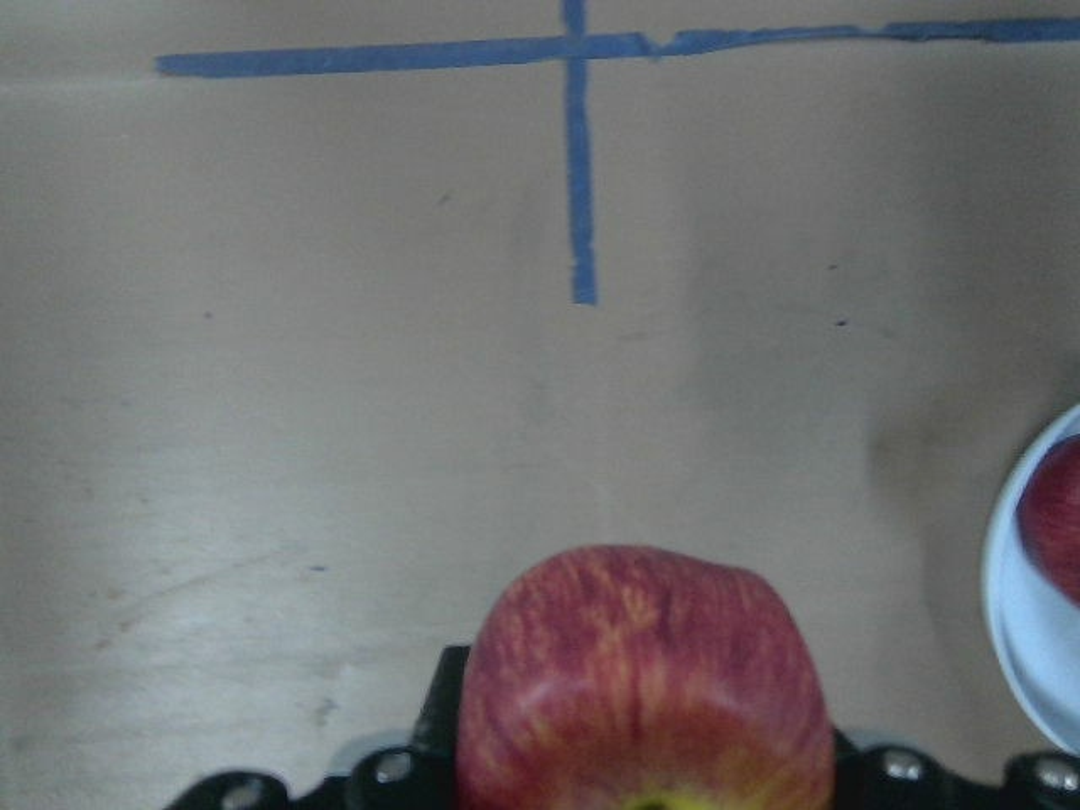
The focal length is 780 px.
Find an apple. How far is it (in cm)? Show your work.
Location: (643, 679)
Edges: (464, 677), (817, 677)
Apparent span = 817 - 464 = 353 px
True span ≈ 5.6 cm
Distance from the camera = focal length · true span / apparent span = 780 · 5.6 / 353 = 12.4 cm
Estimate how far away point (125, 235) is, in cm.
30.8
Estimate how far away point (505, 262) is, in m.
0.319
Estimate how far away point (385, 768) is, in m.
0.110
